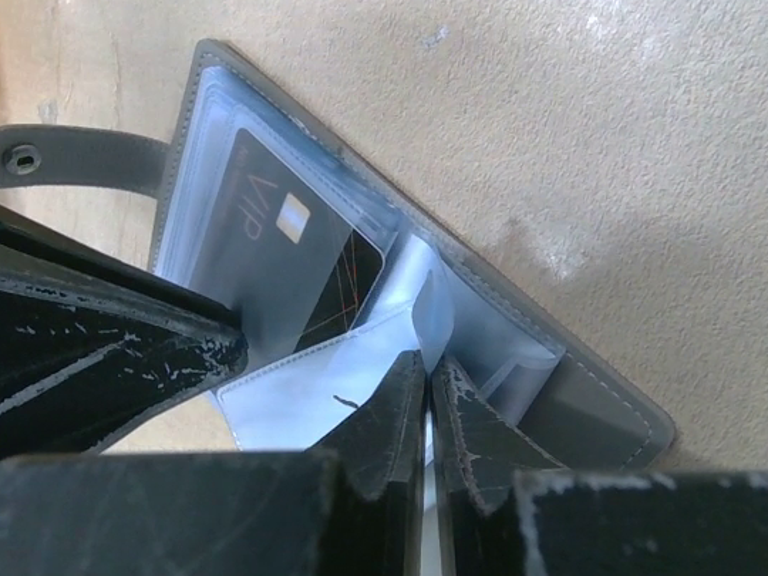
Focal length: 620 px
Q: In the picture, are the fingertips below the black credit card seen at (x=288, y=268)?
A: Yes.
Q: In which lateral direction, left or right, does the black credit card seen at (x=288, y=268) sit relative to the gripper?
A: Left.
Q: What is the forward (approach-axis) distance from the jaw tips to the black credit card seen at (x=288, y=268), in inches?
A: 1.3 inches.
